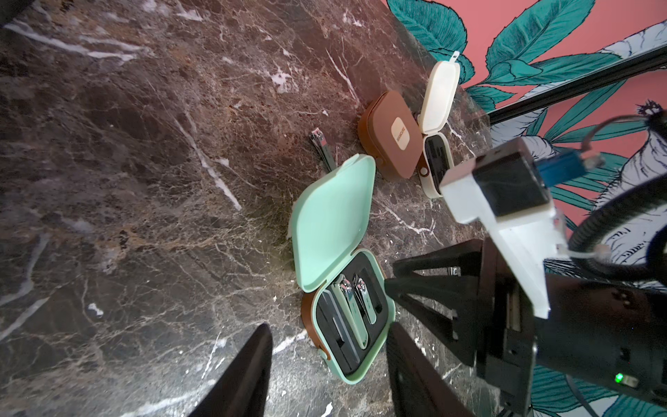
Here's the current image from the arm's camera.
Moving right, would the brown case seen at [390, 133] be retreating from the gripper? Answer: Yes
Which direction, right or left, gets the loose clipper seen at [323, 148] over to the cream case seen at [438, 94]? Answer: Right
